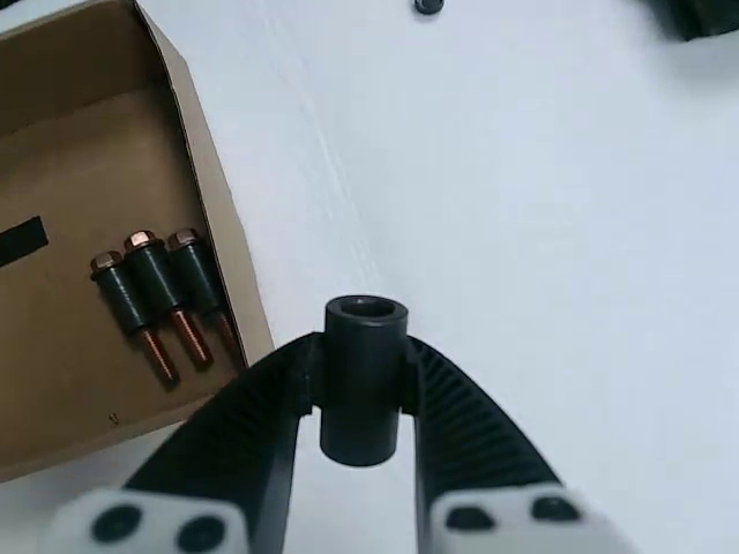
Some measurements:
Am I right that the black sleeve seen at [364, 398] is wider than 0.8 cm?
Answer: yes
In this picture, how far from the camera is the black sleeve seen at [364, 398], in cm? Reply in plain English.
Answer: The black sleeve seen at [364, 398] appears at a camera distance of 12.8 cm.
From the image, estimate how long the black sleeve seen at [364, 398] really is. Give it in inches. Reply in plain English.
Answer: Physically, the black sleeve seen at [364, 398] is about 1.7 in in length.
